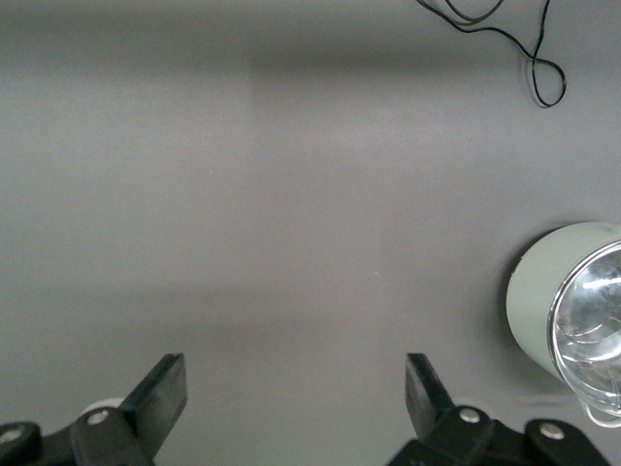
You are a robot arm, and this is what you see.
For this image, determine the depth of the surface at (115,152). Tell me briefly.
Somewhere near 23.2 inches.
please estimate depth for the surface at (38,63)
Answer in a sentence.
It's about 22.5 inches away.
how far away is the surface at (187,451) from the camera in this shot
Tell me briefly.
Around 26.1 inches.
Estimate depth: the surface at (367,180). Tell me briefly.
Approximately 23.3 inches.
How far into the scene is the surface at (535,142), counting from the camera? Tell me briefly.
22.9 inches from the camera.
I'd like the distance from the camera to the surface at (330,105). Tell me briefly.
Around 22.7 inches.
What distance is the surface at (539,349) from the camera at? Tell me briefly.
Maybe 20.7 inches.
